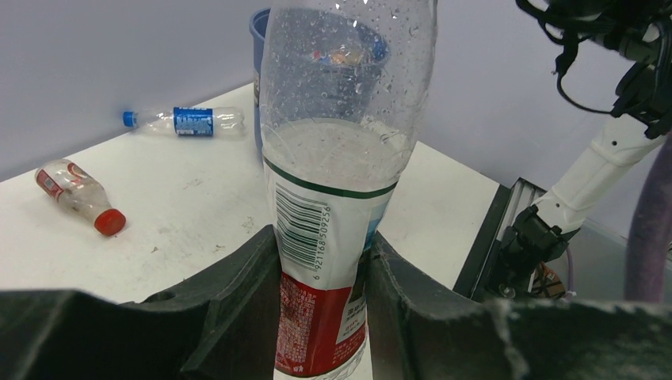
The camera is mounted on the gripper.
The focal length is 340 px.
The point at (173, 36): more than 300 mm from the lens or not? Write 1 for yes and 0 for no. 1
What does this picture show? A dark gripper holds a clear plastic bottle over a white table where other bottles are lying.
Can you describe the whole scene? A clear bottle with a red and white label is held up close between two dark gripper fingers. Behind it, two more plastic bottles lie on a white table near a blue container. Part of a white and black robot arm is visible on the right, against a plain pale wall.
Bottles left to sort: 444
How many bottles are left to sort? 444 bottles
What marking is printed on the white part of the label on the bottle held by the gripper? It has a barcode made of dark lines with a row of digits beside it.
